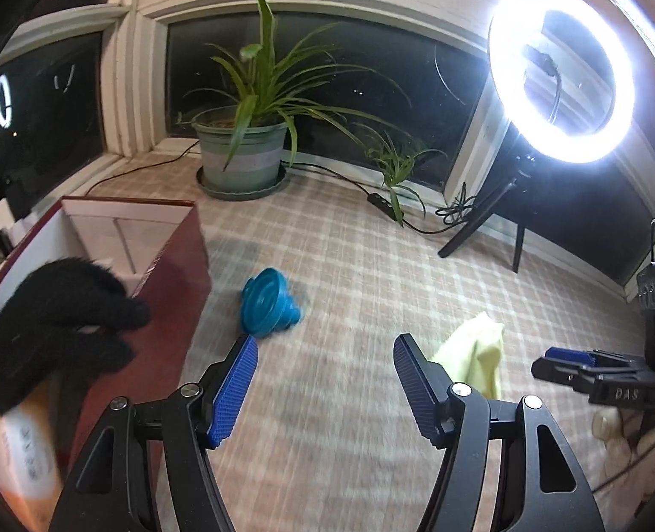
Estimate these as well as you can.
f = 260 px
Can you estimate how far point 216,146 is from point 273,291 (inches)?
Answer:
9.1
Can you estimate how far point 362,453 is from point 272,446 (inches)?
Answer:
2.8
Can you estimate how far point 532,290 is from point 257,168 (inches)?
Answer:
19.6
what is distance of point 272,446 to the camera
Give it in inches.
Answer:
6.3
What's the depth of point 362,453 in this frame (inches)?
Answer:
6.5
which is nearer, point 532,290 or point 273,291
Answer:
point 273,291
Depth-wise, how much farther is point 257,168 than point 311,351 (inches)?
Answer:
4.8
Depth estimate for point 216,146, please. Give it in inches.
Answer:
11.9
